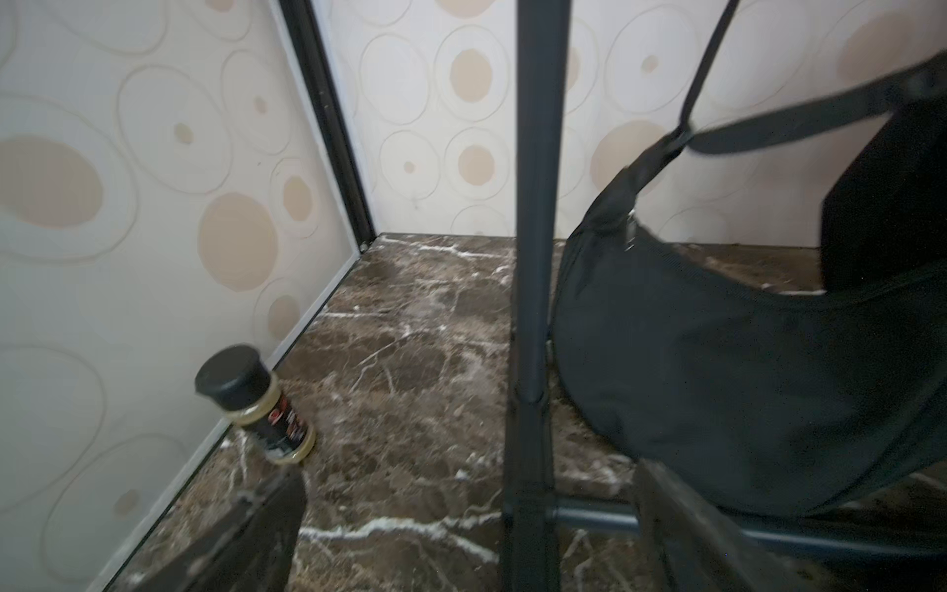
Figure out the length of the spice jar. 0.109 m
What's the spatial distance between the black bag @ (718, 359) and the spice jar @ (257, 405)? 0.355 m
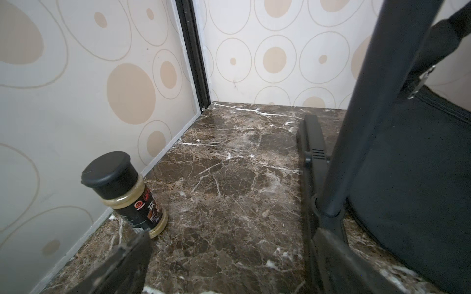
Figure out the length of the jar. 0.108 m
